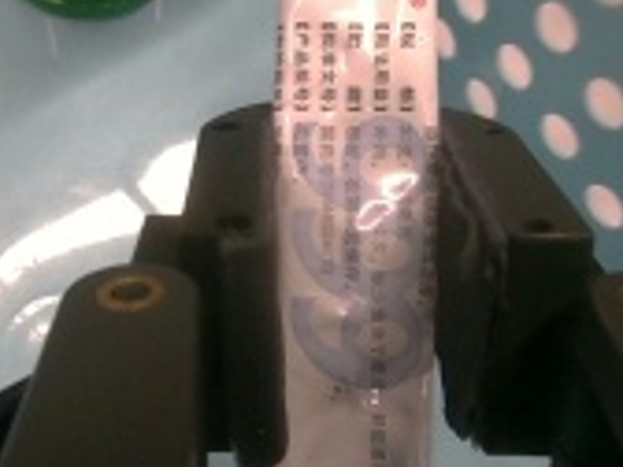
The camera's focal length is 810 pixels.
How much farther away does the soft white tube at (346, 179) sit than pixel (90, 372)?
3 cm.
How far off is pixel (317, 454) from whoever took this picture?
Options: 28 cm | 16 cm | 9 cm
9 cm
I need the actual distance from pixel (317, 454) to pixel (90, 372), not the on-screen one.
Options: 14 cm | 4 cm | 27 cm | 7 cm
4 cm
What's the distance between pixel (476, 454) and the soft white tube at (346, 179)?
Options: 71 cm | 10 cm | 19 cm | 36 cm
10 cm
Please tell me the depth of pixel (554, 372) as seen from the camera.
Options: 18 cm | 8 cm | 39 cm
8 cm
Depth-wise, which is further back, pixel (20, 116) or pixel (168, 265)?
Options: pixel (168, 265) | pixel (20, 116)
pixel (20, 116)
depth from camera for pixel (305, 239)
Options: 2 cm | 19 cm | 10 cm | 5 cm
10 cm
